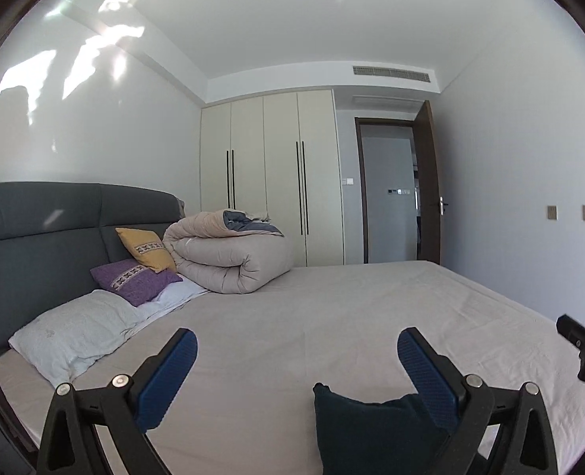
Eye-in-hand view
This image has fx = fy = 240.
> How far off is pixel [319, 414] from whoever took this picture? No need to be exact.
Roughly 31 cm.
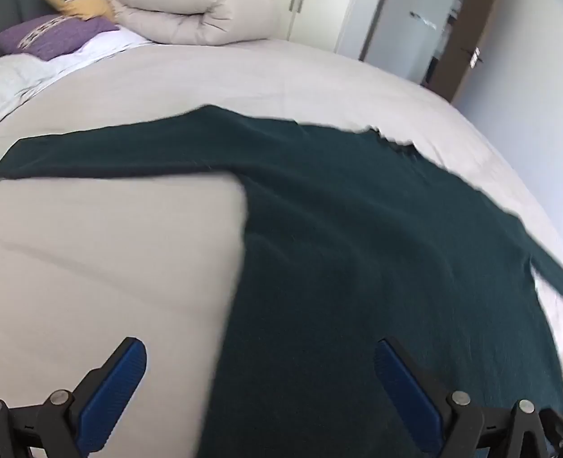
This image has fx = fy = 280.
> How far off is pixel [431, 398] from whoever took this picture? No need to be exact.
Roughly 6 cm.
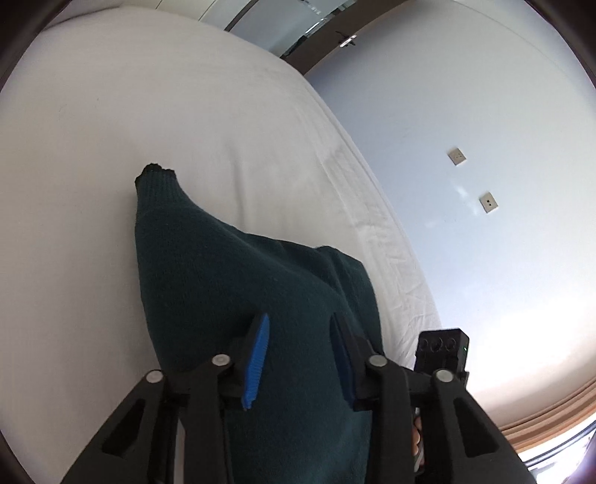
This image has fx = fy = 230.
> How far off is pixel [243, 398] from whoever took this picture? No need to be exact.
Roughly 6 cm.
